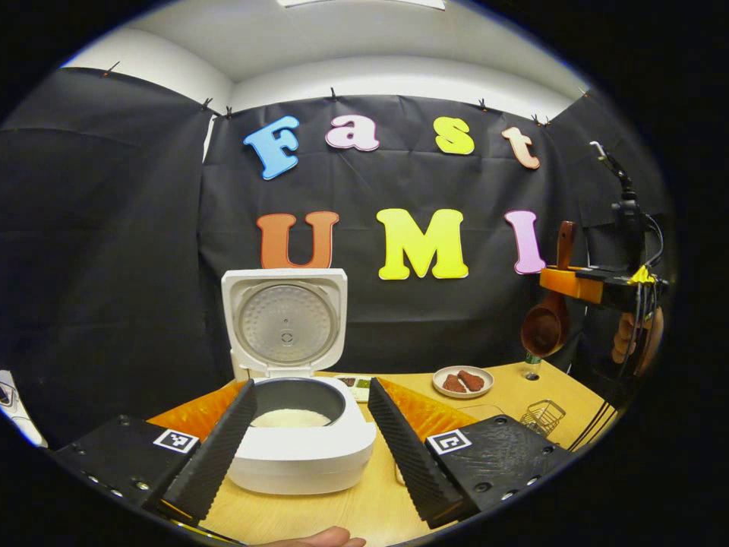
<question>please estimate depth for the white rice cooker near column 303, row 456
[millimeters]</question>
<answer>I'd estimate 183 millimeters.</answer>
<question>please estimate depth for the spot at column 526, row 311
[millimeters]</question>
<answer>I'd estimate 810 millimeters.</answer>
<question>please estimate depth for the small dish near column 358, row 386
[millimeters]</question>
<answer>I'd estimate 654 millimeters.</answer>
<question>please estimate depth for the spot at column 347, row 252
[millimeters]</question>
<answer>I'd estimate 847 millimeters.</answer>
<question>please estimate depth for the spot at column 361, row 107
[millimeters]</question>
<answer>I'd estimate 854 millimeters.</answer>
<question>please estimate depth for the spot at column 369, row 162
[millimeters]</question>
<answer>I'd estimate 856 millimeters.</answer>
